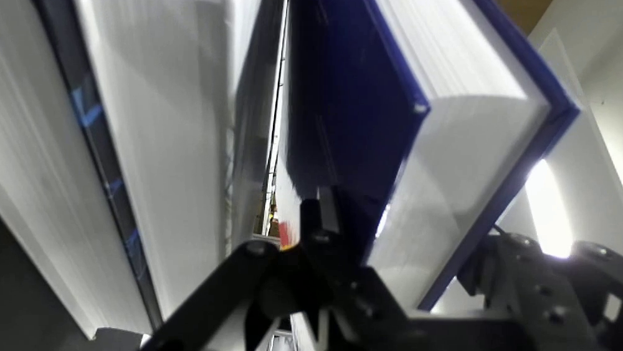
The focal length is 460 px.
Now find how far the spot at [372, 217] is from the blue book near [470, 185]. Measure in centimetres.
2.6 centimeters.
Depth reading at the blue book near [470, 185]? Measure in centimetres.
10.8 centimeters.
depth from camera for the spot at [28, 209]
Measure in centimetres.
16.1 centimeters.
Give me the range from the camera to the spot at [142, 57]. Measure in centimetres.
10.9 centimeters.
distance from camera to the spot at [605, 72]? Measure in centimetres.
249.0 centimeters.
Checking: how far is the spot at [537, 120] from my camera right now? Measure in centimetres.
9.4 centimeters.
